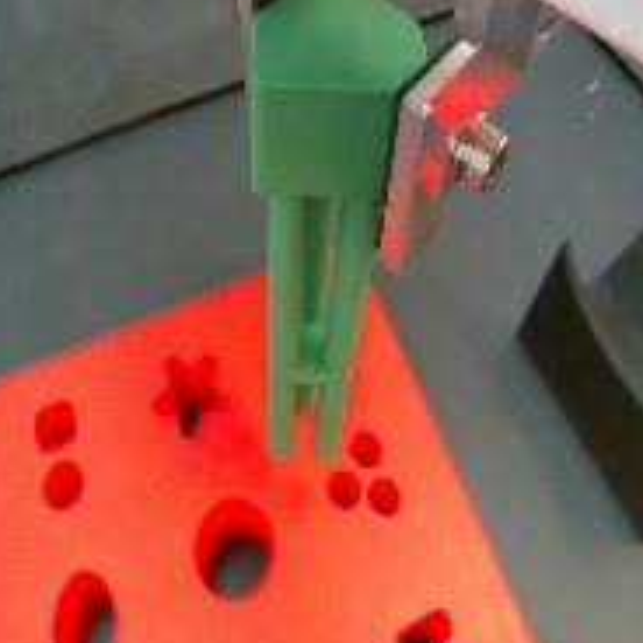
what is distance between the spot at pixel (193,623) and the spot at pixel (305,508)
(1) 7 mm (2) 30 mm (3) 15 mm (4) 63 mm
4
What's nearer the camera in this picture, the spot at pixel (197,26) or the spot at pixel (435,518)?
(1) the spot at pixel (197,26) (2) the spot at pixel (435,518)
2
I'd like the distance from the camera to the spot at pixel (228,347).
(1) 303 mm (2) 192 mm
1
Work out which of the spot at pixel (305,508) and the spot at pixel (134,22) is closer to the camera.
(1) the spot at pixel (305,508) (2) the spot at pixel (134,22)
1
